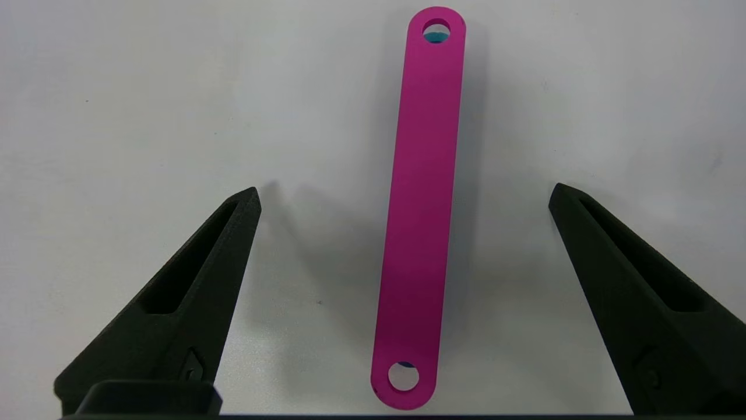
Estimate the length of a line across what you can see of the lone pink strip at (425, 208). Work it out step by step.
Physical span ≈ 2.0 cm
Endpoints: (388, 205), (452, 211)
Span in the image = √((452 − 388)² + (211 − 205)²) = 64 px
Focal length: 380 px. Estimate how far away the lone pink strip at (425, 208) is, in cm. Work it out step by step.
Depth = focal length × physical span / span in the image = 380 × 2.0 / 64 = 11.9 cm
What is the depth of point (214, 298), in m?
0.091
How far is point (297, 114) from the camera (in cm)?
14.8
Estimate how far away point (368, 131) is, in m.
0.144
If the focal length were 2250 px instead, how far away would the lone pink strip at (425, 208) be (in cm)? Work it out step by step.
Depth = focal length × physical span / span in the image = 2250 × 2.0 / 64 = 70.3 cm
